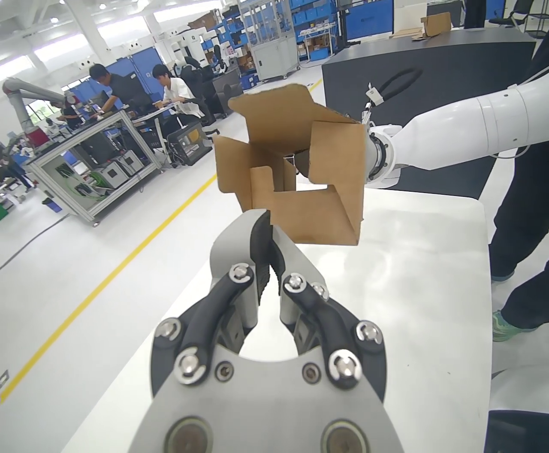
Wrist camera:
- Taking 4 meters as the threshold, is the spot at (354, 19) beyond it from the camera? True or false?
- True
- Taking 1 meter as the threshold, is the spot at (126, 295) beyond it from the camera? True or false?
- True
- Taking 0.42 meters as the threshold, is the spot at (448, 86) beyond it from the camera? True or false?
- True
